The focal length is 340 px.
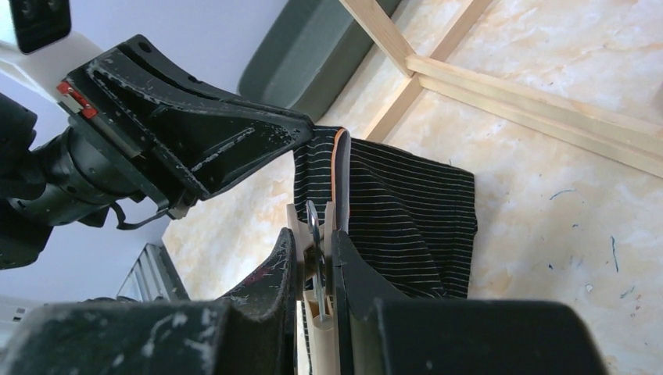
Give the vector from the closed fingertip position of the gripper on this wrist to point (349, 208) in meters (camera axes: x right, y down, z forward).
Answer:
(0.015, -0.009, 0.061)

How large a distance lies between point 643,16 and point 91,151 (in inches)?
16.63

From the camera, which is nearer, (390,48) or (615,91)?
(615,91)

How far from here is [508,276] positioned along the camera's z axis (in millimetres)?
264

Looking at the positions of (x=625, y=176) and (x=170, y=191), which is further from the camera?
(x=625, y=176)

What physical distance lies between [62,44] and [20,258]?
0.546 feet

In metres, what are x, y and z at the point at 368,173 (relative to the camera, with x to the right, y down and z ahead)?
(0.024, -0.011, 0.221)

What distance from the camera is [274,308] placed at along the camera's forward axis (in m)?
0.066

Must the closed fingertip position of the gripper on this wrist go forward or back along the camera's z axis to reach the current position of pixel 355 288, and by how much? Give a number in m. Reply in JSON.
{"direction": "back", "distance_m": 0.065}

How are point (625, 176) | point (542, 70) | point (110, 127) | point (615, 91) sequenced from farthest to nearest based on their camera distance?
point (542, 70), point (615, 91), point (625, 176), point (110, 127)

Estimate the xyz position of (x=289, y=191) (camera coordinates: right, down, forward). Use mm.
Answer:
(-63, 2, 507)

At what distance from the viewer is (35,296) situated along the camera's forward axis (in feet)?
2.337

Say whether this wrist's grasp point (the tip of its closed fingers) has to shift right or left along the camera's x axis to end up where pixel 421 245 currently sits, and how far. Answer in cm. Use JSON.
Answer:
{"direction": "right", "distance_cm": 6.8}

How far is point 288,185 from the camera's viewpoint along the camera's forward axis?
51.4cm

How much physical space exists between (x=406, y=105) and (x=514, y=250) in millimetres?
211

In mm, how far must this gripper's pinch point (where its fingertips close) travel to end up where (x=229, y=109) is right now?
102

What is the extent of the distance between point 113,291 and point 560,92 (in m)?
0.944

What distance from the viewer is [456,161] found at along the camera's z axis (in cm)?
33.6

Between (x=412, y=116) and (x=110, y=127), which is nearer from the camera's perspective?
(x=110, y=127)

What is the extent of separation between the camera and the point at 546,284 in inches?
9.65

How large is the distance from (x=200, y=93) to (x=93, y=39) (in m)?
0.610

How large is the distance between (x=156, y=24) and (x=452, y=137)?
0.652 m

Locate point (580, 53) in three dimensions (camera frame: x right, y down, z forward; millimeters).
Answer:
(220, -121, 295)

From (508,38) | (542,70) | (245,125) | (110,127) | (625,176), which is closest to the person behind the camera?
(110,127)

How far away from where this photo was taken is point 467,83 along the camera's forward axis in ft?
1.023

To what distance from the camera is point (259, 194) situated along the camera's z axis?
1.840 feet

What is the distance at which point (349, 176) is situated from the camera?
21.2 centimetres
